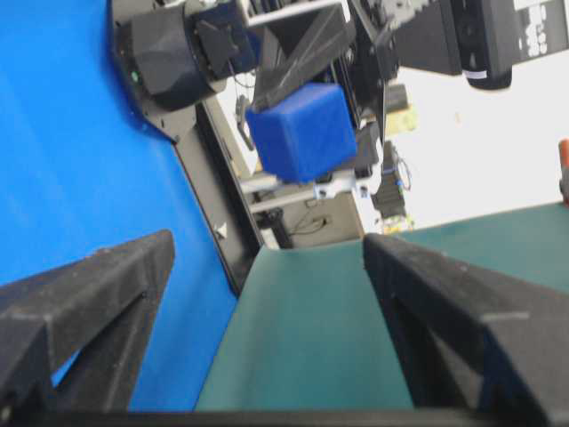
**Check which of the point at (326, 137) and the point at (556, 110) is farther from the camera. Tell me briefly.**
The point at (556, 110) is the farther one.

**need distance the point at (326, 137) to the point at (556, 110)
Round it. Tell me briefly.**
The distance is about 2.9 m.

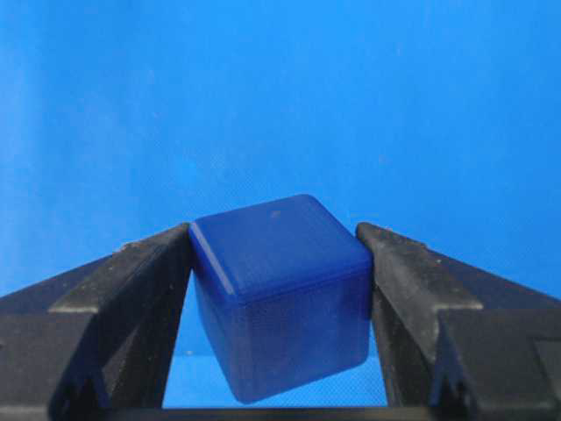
**Check which of the point at (401, 337) and the point at (419, 54) is farther from the camera. Tell me briefly.**
The point at (419, 54) is the farther one.

**need distance the point at (419, 54) to the point at (401, 337)
Round it. Tell me briefly.**
The distance is about 0.2 m.

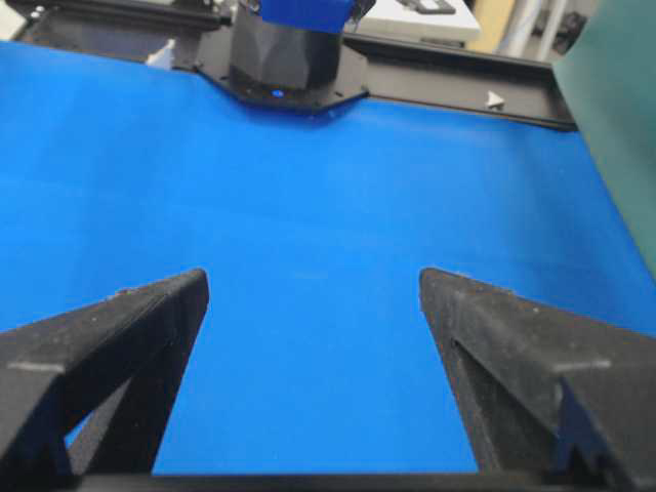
**Check which of the point at (444, 315) and the point at (290, 327) is farther from the camera. Tell me briefly.**
The point at (290, 327) is the farther one.

**need distance the point at (371, 276) to the point at (527, 72)
Round it. Tell me briefly.**
The distance is about 0.5 m.

